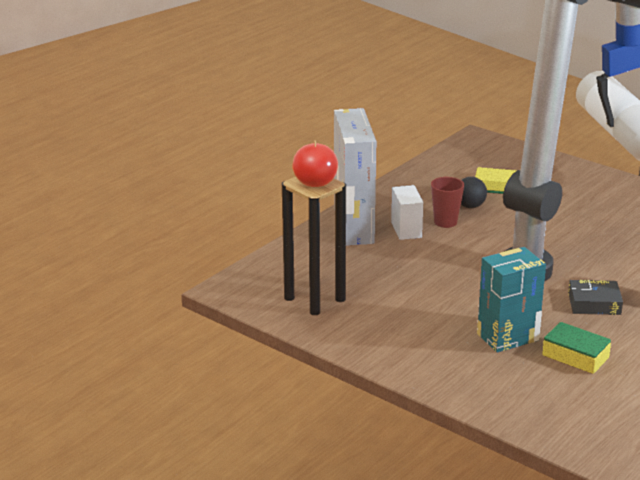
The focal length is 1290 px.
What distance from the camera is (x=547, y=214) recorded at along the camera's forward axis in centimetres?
236.8

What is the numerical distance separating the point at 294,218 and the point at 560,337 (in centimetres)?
228.4

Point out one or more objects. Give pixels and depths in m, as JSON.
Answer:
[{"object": "ball", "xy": [473, 192], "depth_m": 2.654}, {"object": "box", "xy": [510, 299], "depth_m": 2.189}]

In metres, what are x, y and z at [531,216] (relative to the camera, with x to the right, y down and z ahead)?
(0.389, -0.043, 2.375)

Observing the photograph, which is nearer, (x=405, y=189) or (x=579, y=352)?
(x=579, y=352)

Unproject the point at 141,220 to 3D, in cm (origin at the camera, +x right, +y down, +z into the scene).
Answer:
(-61.0, -6.7, 441.7)

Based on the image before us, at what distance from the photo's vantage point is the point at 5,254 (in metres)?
4.219

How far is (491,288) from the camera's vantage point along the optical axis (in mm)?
2201

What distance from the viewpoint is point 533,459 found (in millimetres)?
1997

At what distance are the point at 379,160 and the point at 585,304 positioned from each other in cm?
253.2

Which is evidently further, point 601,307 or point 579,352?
point 601,307

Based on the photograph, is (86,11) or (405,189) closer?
(405,189)

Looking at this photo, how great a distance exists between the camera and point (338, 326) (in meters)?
2.309

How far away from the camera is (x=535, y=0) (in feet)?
18.191

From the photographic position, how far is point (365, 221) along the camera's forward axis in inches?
100.03

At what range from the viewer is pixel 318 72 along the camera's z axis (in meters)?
5.572

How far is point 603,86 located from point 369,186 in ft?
1.636

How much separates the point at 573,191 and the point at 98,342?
1.608m
